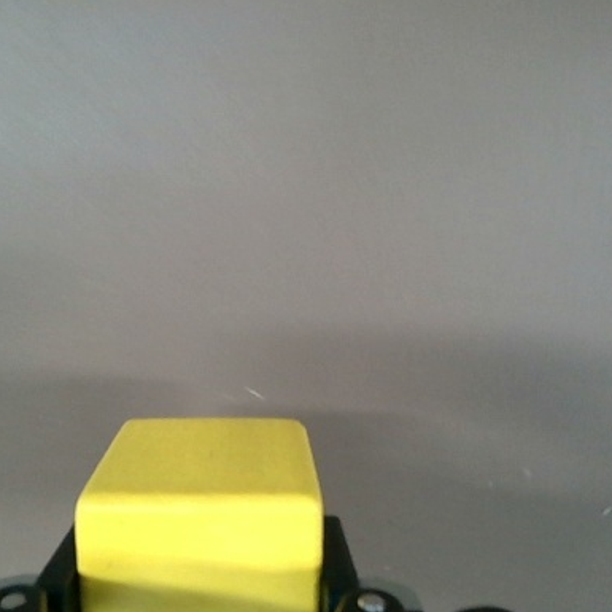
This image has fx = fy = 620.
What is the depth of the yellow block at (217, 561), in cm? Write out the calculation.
Actual size ≈ 4.8 cm
Opposite edges: (78, 561), (320, 561)
Size in pixels = 320 − 78 = 242 px
Depth = focal length × actual size / size in pixels = 620 × 4.8 / 242 = 12.3 cm
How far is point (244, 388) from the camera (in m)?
0.249
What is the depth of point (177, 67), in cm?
22.7
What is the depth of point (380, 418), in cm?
24.8
